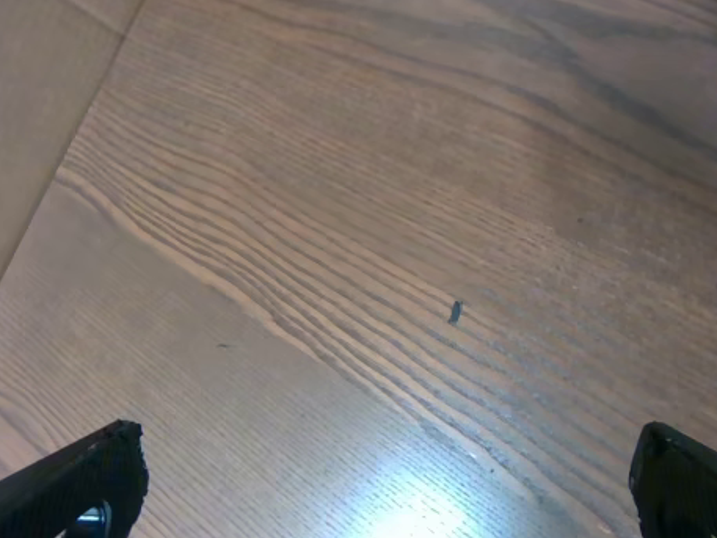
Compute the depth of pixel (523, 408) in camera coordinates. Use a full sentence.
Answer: The distance between the lens and pixel (523, 408) is 295 mm.
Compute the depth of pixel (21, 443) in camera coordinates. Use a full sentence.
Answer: The distance between the lens and pixel (21, 443) is 425 mm.
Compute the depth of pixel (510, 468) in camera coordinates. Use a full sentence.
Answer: The distance between the lens and pixel (510, 468) is 293 mm.
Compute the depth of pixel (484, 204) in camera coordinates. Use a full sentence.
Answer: The distance between the lens and pixel (484, 204) is 320 mm.
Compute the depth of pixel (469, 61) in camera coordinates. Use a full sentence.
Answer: The distance between the lens and pixel (469, 61) is 337 mm.
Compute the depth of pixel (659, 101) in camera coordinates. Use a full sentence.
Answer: The distance between the lens and pixel (659, 101) is 292 mm.
